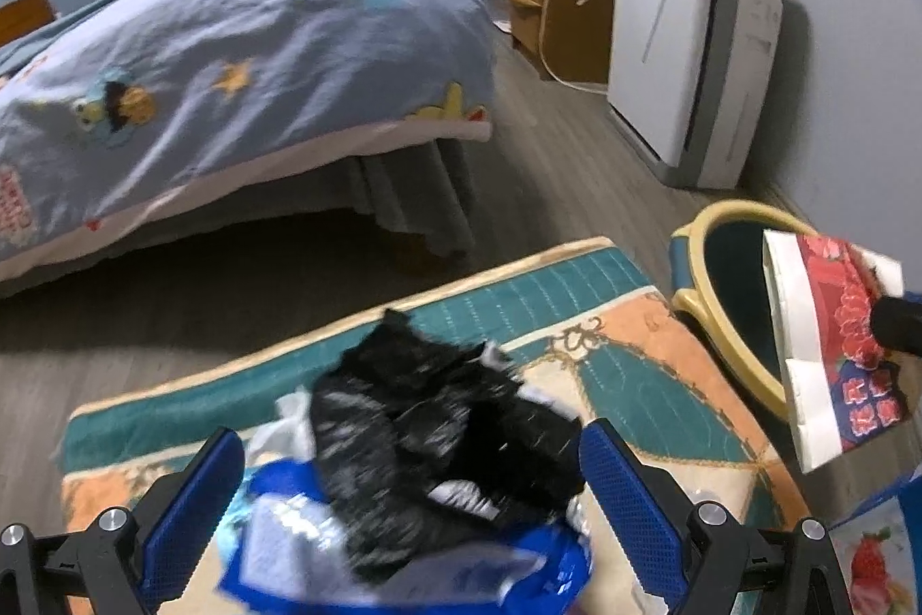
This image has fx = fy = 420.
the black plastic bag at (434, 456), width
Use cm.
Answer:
Around 8 cm across.
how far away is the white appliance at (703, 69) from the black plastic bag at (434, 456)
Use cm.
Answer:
Somewhere around 86 cm.
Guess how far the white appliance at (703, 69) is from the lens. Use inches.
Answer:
The white appliance at (703, 69) sits about 22 in away.
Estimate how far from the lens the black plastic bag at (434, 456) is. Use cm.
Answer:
Depth: 14 cm.
